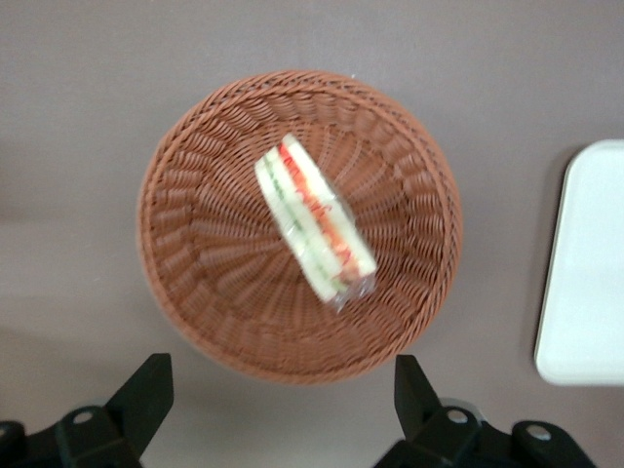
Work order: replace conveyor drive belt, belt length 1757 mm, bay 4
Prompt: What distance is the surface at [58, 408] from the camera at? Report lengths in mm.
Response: 457

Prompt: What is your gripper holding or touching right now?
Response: Nothing

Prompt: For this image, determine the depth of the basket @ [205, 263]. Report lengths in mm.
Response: 394

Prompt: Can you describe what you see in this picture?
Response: A wrapped sandwich lies in a round brown woven basket on a grey surface, with part of a white rounded object at the right and two black gripper fingers at the bottom.

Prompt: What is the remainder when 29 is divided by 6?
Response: The remainder is 5

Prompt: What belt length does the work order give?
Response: The work order gives a belt length of 1757 mm.

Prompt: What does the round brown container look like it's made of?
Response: It seems to be made of woven wicker or a wicker-like material.

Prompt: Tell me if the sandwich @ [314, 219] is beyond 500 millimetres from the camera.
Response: No.

